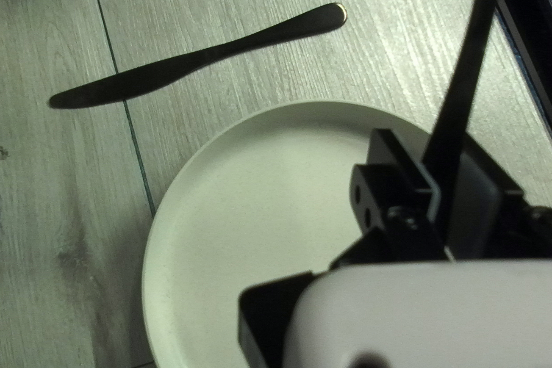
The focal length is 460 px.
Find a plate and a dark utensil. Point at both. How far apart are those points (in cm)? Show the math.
Plate: at (254, 224), depth ≈ 33.0 cm
Dark utensil: at (139, 81), depth ≈ 35.2 cm
Gap in the image plane ≈ 13.9 cm
Depth gap = 35.2 − 33.0 = 2.2 cm
Distance = √(gap in the image plane² + depth gap²) = √(13.9² + 2.2²) = 14.1 cm
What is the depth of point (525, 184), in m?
0.345
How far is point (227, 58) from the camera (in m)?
0.360
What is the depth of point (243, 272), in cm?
32.3
